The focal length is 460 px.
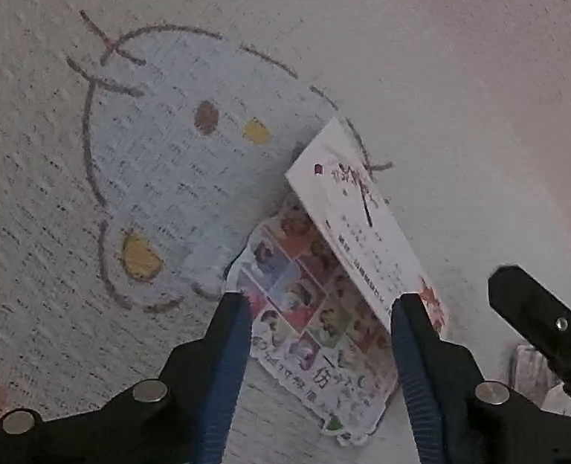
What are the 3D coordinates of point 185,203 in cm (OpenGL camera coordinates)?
(-3.1, 0.8, -13.9)

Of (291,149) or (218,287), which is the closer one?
(218,287)

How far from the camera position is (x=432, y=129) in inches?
8.90

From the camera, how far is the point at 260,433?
140 mm

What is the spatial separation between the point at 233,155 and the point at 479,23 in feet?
0.68

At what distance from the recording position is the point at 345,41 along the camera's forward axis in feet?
0.65

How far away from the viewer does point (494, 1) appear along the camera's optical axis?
0.24m

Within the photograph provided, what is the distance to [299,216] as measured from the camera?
16.4 centimetres

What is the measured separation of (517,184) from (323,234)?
190mm

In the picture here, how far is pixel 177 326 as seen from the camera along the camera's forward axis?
0.429 feet

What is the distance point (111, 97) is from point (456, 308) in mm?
180

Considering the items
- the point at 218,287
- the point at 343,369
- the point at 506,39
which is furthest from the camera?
the point at 506,39

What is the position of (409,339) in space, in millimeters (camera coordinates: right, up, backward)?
(28, -25, -100)

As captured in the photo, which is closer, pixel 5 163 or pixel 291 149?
pixel 5 163

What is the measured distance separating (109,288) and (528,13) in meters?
0.29

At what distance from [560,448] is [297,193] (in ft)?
0.37

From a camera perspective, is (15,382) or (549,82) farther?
(549,82)

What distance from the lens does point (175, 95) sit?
0.14m

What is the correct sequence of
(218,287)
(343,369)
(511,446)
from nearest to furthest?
(511,446) < (218,287) < (343,369)

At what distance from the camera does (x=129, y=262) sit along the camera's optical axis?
0.411 feet

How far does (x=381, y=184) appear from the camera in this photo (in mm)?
194

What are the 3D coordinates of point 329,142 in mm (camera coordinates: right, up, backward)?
(17, 34, -172)

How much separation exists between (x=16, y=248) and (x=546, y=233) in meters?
0.33
